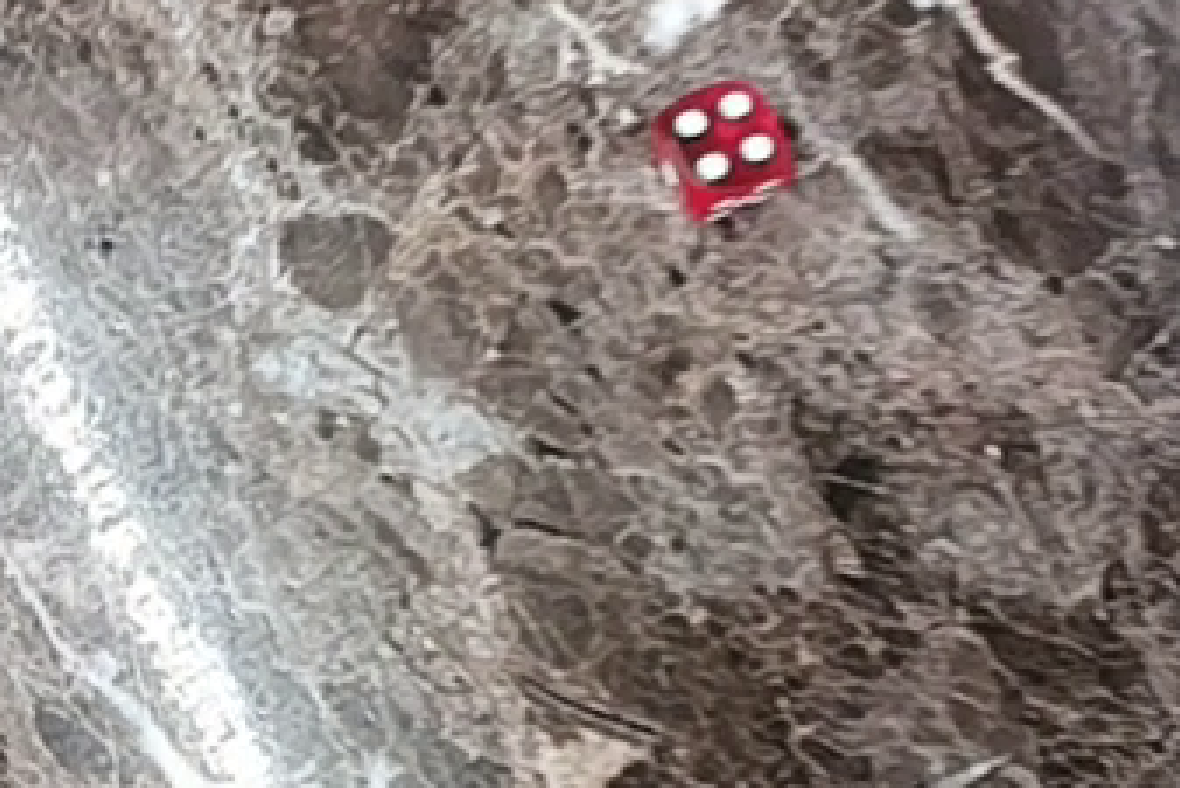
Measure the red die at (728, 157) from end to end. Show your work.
Actual size ≈ 1.7 cm
Edges: (693, 96), (752, 200)
Size in the image = sqrt((752 - 693)^2 + (200 - 96)^2) = 120 px
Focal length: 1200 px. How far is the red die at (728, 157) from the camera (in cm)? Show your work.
Depth = focal length * actual size / size in the image = 1200 * 1.7 / 120 = 17.0 cm
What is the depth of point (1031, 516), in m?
0.171
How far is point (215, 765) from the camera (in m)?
0.174
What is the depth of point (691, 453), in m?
0.174
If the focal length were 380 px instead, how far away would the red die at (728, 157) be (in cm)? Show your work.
Depth = focal length * actual size / size in the image = 380 * 1.7 / 120 = 5.4 cm
